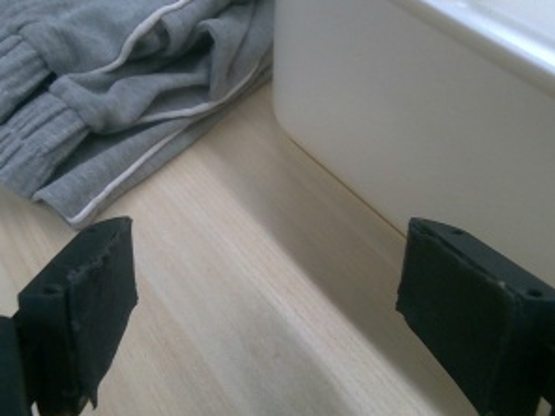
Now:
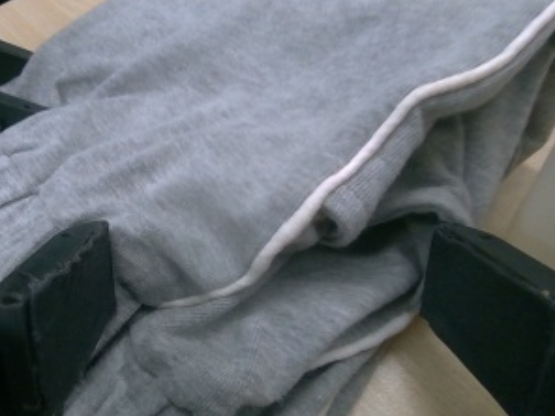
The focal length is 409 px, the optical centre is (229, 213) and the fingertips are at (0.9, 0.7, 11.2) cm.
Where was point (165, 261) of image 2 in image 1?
[70, 47]
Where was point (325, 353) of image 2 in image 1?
[158, 108]
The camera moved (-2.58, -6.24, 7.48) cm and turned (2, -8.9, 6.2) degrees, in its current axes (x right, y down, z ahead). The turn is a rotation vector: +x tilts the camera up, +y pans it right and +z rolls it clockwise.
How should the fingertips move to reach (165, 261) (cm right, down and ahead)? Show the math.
Match in image 1: (70, 47)
Lens distortion: small
With the camera's turn undone = (70, 47) rotated by (-2, 8.9, -6.2) degrees = (126, 85)
Disparity in y = 85 − 261 = -176 px
Pixels from centre = 85 − 213 = -128 px
Depth = (focal length × move down − pixels from centre × move ahead) / disparity = (409 × (-6.24) − (-128) × 7.48) / (-176) = (-2552.16 − (-957.44)) / (-176) = -1594.72 / (-176) = 9.1 cm
Right of the camera = (x − centre x) × depth / focal length = (165 − 229) × 9.1 / 409 = -1.4 cm
Down from the camera = (y − centre y) × depth / focal length = (261 − 213) × 9.1 / 409 = 1.1 cm
From the fingertips = (right, down, depth) − fingertips = (-1.4, 1.1, 9.1) − (0.9, 0.7, 11.2) = (-2.3, 0.4, -2.1) cm
Would closing now pinch that exact spot? maybe
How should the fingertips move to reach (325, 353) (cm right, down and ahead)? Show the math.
Match in image 1: (158, 108)
Lens distortion: small
With the camera's turn undone = (158, 108) rotated by (-2, 8.9, -6.2) degrees = (213, 129)
Disparity in y = 129 − 353 = -224 px
Pixels from centre = 129 − 213 = -84 px
Depth = (focal length × move down − pixels from centre × move ahead) / disparity = (409 × (-6.24) − (-84) × 7.48) / (-224) = (-2552.16 − (-628.32)) / (-224) = -1923.84 / (-224) = 8.6 cm
Right of the camera = (x − centre x) × depth / focal length = (325 − 229) × 8.6 / 409 = 2.0 cm
Down from the camera = (y − centre y) × depth / focal length = (353 − 213) × 8.6 / 409 = 2.9 cm
From the fingertips = (right, down, depth) − fingertips = (2.0, 2.9, 8.6) − (0.9, 0.7, 11.2) = (1.1, 2.2, -2.6) cm
Would closing now pinch that exact spot? maybe
